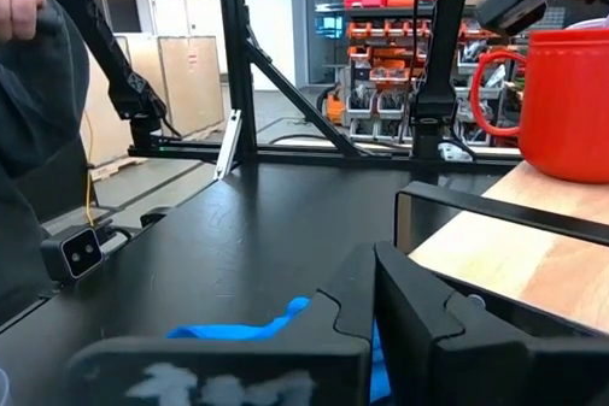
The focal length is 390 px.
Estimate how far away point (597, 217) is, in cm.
21.3
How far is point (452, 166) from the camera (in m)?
0.70
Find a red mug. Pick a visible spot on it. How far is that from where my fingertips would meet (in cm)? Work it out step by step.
Where the fingertips would meet: pixel (370, 255), depth ≈ 10.9 cm
Red mug: pixel (603, 74), depth ≈ 21.6 cm
Forward = object depth - fingertip depth = 21.6 - 10.9 = 10.7 cm
Right of the fingertips ≈ 14.1 cm
Down from the fingertips ≈ -8.3 cm
Total distance = sqrt(forward^2 + right^2 + down^2) = sqrt(10.7^2 + 14.1^2 + (-8.3)^2) = 19.5 cm
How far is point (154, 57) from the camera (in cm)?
324.0
